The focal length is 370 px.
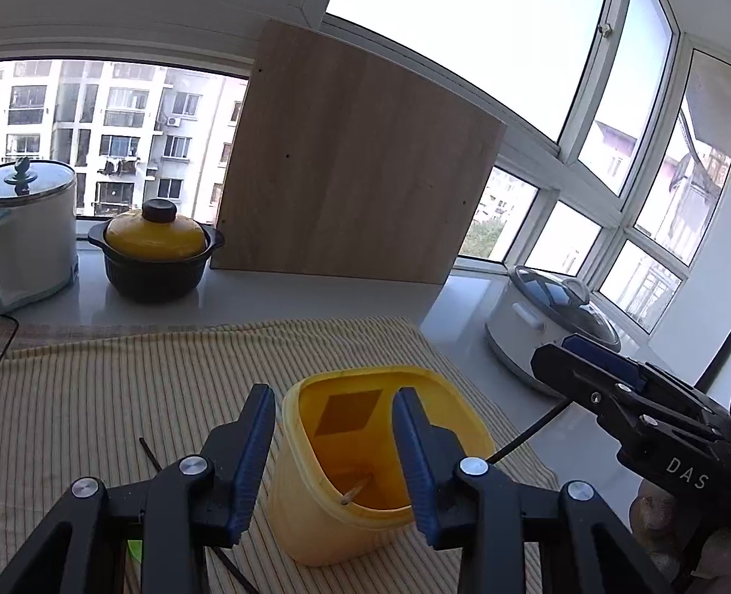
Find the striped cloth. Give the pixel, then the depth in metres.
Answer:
[60,403], 0.258 metres

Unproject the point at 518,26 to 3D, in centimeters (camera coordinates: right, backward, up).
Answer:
(41.3, -70.1, 68.9)

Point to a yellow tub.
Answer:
(329, 530)

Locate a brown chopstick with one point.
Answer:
[352, 491]

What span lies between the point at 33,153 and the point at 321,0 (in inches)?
21.29

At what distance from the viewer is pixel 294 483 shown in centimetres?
21.1

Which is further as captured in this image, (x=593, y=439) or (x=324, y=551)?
(x=593, y=439)

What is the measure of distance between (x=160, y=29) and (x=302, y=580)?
668 millimetres

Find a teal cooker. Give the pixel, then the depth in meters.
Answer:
(21, 236), 0.280 meters

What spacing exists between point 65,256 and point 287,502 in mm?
424

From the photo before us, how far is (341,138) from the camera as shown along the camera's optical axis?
572 mm

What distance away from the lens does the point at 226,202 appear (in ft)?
1.753

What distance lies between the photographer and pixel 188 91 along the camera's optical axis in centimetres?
49.0

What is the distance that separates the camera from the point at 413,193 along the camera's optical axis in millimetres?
708

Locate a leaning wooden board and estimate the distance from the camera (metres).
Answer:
(353,163), 0.609 metres

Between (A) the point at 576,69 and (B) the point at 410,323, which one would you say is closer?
(B) the point at 410,323

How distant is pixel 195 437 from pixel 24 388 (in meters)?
0.196

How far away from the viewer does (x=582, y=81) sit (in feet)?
2.935

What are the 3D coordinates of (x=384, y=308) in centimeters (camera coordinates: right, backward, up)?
(3.6, -68.2, -2.2)

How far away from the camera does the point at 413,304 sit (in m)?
0.744

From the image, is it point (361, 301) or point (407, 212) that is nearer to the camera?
point (361, 301)

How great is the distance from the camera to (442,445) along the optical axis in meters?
0.088

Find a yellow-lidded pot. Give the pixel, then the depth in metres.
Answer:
(156, 253), 0.411 metres
